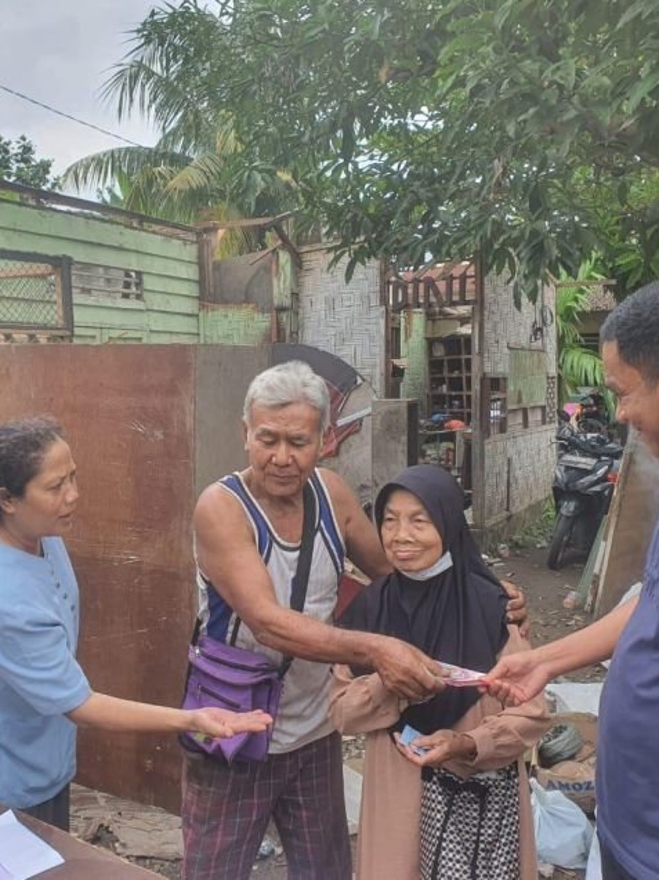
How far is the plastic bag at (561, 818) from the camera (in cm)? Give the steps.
Edges: (530, 778), (584, 867)
Actual size ≈ 39.3 cm
Apparent size = √((584 − 530)² + (867 − 778)²) = 104 px
Focal length ≈ 780 px
Distance from the camera = focal length × actual size / apparent size = 780 × 39.3 / 104 = 294.7 cm
